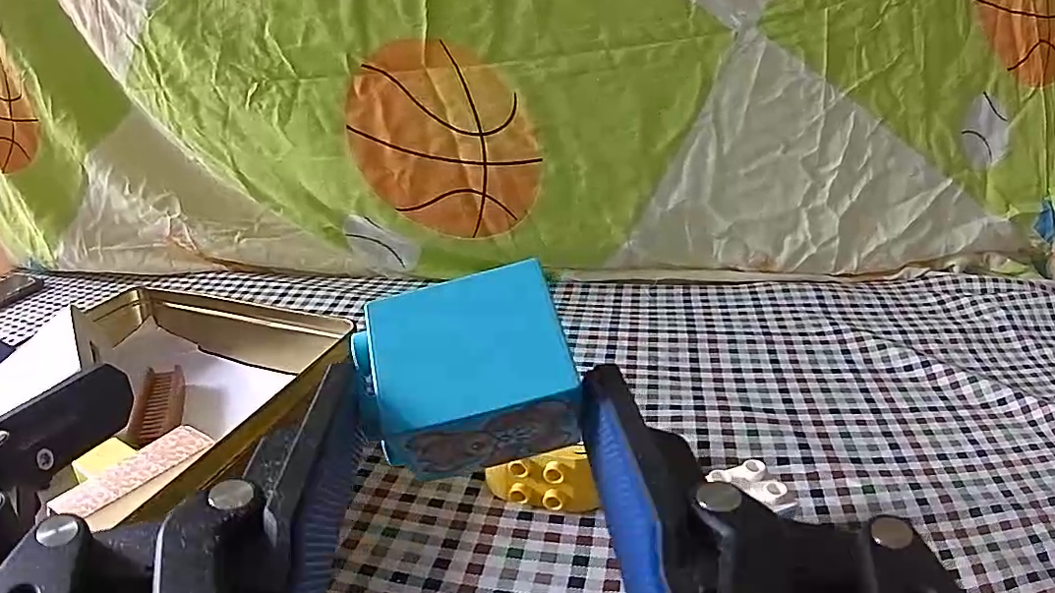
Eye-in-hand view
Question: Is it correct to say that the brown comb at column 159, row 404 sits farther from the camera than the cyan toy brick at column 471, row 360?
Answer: Yes

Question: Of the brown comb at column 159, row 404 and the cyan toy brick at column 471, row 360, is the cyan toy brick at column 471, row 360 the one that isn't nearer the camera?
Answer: No

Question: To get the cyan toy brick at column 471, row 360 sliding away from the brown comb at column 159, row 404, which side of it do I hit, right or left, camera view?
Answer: Left

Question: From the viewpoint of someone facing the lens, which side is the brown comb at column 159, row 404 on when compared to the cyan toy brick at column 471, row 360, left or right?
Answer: Right

